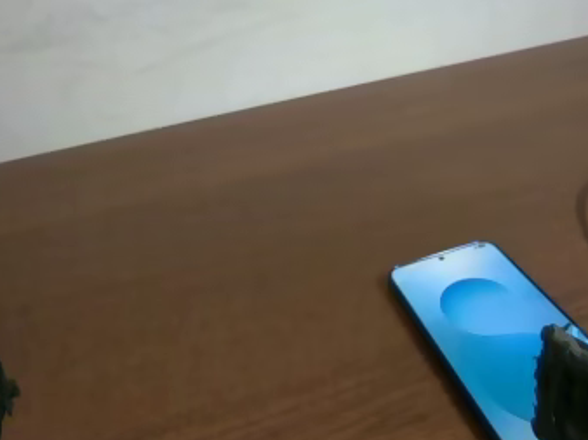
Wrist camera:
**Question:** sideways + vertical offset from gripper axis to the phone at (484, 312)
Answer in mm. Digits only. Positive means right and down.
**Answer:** 120, 142

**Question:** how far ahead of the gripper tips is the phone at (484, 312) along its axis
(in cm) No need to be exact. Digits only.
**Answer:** 18

